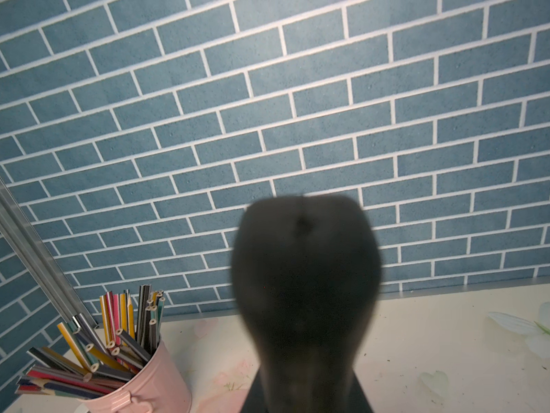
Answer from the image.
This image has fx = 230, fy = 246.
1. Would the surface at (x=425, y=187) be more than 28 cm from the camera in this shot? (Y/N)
Y
